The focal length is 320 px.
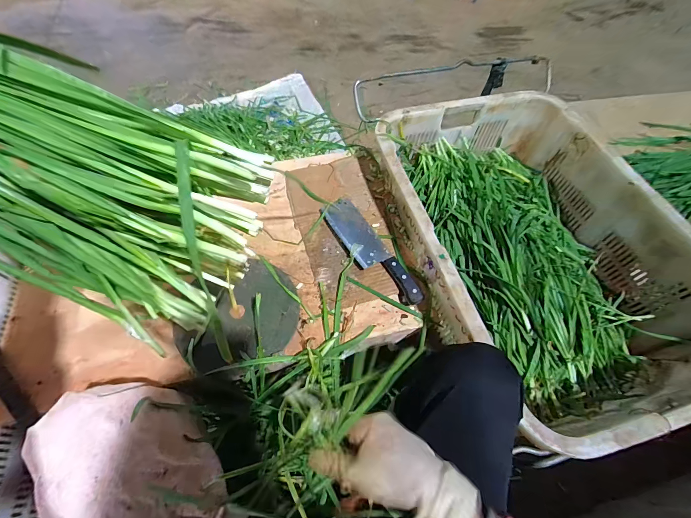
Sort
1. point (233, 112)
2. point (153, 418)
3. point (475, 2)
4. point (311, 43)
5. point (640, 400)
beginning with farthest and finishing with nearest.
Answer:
point (475, 2)
point (311, 43)
point (233, 112)
point (640, 400)
point (153, 418)

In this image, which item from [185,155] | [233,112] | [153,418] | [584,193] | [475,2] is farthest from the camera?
[475,2]

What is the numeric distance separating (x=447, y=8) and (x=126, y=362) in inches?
78.04

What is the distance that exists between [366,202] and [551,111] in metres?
0.48

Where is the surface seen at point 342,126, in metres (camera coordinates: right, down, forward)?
(-0.011, -0.479, 1.144)

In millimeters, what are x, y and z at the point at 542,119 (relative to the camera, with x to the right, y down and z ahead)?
(468, -333, 754)

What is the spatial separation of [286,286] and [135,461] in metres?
0.31

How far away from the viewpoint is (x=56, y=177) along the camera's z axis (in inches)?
8.51

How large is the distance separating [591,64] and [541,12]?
0.43m

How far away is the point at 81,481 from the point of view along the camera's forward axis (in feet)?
1.07

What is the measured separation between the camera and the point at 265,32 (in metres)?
1.43

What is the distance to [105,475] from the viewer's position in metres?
0.33

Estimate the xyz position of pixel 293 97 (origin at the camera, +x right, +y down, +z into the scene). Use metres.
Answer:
(-0.194, -0.605, 1.191)

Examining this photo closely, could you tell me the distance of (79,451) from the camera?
33.4 centimetres

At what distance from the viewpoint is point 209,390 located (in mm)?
626

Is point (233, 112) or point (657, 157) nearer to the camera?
point (657, 157)

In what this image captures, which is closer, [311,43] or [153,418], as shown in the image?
[153,418]

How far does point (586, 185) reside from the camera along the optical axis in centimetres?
69.2

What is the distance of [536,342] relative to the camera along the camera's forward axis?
0.56 meters

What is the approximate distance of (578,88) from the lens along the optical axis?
1.23 meters

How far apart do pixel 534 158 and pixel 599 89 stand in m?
0.76

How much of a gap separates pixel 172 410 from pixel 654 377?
0.79 metres
